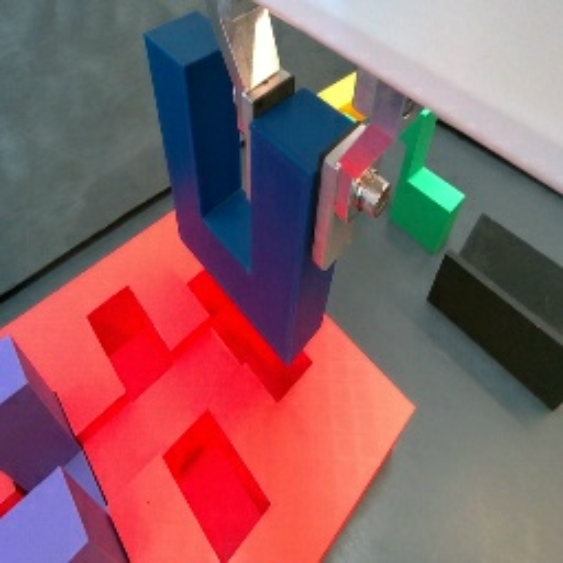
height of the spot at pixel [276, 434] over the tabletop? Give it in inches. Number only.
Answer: 2.1
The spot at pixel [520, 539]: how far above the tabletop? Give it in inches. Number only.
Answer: 0.0
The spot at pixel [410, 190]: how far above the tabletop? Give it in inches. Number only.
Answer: 1.5
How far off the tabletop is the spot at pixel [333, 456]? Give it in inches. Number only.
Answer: 2.1
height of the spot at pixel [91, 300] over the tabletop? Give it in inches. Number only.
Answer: 2.1
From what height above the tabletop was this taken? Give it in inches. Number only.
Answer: 10.1
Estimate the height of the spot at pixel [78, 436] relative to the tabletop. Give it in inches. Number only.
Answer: 2.0
